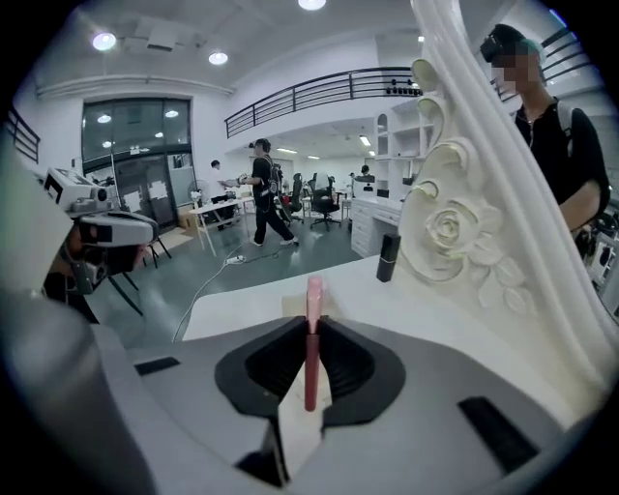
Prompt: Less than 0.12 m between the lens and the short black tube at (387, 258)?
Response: Nope

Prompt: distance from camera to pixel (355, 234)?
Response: Around 197.3 cm

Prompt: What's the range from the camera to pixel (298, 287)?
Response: Around 34.3 cm

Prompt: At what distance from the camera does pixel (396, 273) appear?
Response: Around 22.3 cm

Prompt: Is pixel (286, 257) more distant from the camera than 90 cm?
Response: Yep

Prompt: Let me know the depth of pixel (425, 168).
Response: Around 15.7 cm

